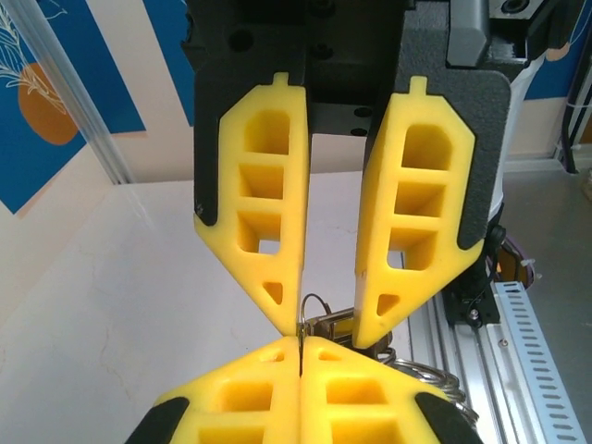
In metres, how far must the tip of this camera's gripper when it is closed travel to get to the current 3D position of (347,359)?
0.019

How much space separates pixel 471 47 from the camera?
77 mm

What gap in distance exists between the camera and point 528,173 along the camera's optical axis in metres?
0.727

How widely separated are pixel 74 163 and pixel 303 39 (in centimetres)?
89.6

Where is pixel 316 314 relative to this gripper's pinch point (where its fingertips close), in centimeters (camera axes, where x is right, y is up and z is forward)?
(3.0, -10.9, 46.8)

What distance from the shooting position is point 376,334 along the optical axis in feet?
0.290

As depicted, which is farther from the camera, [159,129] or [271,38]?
[159,129]

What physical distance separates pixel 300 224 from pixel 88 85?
0.895m

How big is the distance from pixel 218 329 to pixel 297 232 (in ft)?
1.728

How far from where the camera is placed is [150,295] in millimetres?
644

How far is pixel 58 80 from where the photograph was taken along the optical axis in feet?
2.506

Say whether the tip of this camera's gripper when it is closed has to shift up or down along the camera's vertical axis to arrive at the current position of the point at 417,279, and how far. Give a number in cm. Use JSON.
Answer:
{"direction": "up", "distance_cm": 2.1}

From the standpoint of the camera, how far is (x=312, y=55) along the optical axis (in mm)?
98

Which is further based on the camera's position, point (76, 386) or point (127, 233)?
point (127, 233)

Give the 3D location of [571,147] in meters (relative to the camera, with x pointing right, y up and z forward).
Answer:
(0.540, 0.145, 0.708)

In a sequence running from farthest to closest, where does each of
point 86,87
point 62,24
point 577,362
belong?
point 86,87 > point 62,24 > point 577,362

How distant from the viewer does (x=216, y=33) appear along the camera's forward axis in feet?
0.292

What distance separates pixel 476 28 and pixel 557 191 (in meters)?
0.752

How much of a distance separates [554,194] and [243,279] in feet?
2.520

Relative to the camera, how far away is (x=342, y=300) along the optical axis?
0.575 meters

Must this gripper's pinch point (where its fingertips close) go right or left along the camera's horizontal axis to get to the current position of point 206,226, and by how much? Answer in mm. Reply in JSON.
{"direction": "left", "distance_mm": 23}

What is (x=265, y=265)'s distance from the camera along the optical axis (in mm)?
88

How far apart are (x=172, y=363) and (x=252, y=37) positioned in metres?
0.550

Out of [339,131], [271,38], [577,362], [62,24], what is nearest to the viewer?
[271,38]

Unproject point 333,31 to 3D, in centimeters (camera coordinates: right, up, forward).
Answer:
(0.9, 4.7, 9.0)

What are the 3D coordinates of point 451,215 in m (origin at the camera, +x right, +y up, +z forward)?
(0.035, 0.001, 0.082)

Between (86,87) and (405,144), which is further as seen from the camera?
(86,87)
